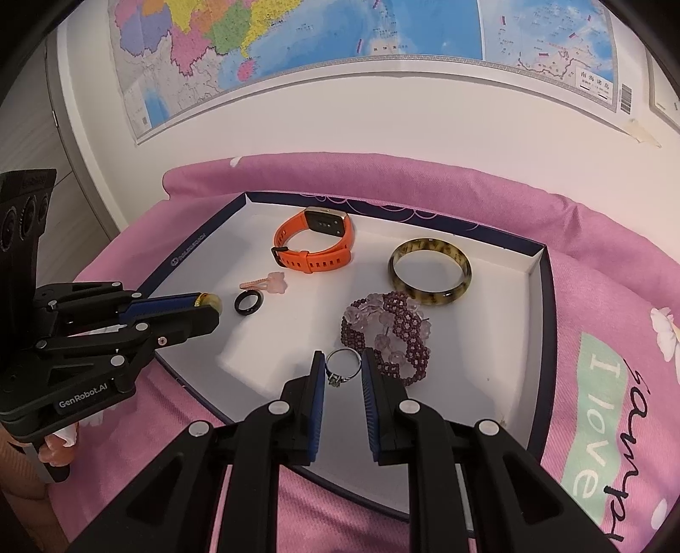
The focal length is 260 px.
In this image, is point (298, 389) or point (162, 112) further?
point (162, 112)

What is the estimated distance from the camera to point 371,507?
0.07 meters

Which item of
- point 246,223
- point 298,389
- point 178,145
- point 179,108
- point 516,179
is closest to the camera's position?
point 298,389

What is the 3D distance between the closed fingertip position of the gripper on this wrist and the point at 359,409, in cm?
2.6

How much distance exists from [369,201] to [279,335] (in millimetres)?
128

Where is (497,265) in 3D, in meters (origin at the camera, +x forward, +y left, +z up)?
(0.176, -0.120, 0.022)

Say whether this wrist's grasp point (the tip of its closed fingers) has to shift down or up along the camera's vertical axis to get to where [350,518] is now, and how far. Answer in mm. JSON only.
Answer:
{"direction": "down", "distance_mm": 71}

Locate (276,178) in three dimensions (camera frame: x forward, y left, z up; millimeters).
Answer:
(315, 87, 154)

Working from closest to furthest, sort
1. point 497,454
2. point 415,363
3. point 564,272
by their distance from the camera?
point 497,454 < point 415,363 < point 564,272

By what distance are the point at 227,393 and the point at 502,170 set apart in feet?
0.96

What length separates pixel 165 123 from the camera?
0.36 m

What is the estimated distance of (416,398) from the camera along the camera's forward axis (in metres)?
0.13

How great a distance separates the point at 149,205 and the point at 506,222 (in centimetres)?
95.1

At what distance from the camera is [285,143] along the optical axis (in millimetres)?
296

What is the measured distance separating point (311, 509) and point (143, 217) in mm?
531

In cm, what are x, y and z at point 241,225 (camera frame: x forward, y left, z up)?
(26.3, 11.0, 7.5)

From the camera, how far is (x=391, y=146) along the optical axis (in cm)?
23.9

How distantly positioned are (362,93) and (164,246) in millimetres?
295

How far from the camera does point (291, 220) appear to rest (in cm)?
22.3

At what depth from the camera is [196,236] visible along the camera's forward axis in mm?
226

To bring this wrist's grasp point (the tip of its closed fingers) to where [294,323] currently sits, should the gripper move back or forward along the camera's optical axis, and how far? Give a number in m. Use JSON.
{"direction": "forward", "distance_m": 0.042}

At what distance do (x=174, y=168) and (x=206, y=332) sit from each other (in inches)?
19.62

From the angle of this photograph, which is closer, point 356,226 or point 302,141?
point 356,226

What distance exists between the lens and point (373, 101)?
0.21 metres

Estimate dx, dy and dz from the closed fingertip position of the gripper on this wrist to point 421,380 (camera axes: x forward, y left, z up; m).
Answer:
(0.005, -0.043, -0.011)

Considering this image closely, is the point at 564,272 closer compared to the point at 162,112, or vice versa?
the point at 564,272

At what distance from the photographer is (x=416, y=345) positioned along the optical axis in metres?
0.13
